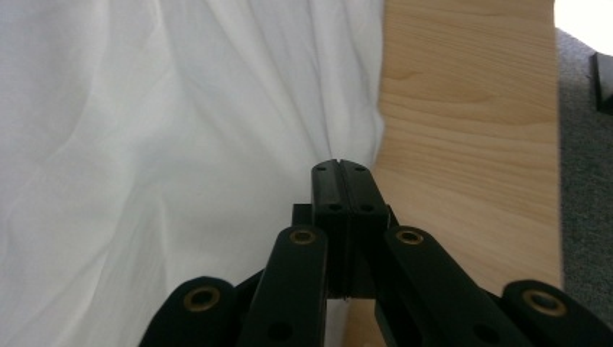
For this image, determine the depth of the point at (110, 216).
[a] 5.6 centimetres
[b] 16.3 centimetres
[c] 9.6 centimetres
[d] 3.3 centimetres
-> b
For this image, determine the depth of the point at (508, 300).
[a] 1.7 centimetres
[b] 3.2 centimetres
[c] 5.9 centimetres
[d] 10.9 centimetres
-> c
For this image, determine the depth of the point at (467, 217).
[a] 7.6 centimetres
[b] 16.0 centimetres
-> b
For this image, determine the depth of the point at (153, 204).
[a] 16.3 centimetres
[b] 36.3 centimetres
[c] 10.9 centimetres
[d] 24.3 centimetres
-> a
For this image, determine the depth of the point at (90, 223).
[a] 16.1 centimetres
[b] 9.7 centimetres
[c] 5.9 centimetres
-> a
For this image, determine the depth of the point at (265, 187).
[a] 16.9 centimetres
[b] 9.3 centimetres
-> a
